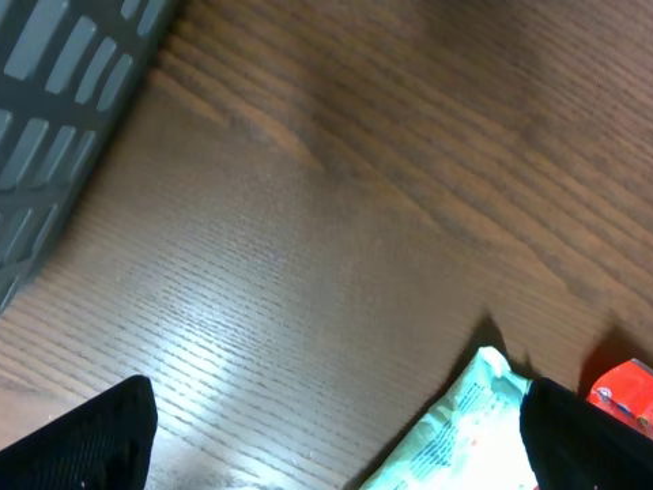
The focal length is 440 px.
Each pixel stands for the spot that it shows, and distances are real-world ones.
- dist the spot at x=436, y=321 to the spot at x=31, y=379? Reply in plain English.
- About 9.4 inches.
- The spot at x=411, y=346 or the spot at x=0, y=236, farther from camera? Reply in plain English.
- The spot at x=411, y=346, by depth.
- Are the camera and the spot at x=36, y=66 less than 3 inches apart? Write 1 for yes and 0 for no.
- 0
